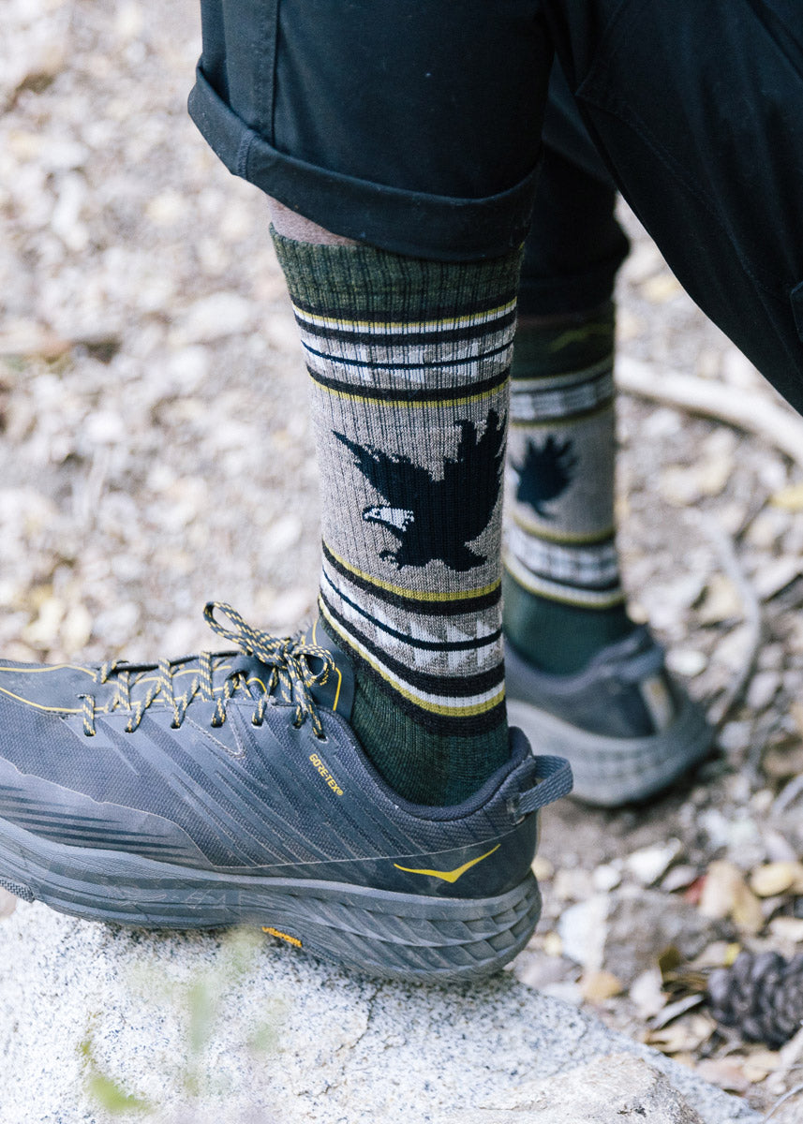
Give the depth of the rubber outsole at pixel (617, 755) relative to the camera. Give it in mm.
Roughly 914mm from the viewpoint.
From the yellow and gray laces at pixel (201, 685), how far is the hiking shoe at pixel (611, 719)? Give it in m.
approx 0.310m
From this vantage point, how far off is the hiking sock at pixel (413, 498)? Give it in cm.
It's roughly 62.8cm from the lens.
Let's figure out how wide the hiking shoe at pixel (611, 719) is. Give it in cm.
The hiking shoe at pixel (611, 719): about 11.1cm.
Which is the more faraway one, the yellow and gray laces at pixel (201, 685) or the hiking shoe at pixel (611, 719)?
the hiking shoe
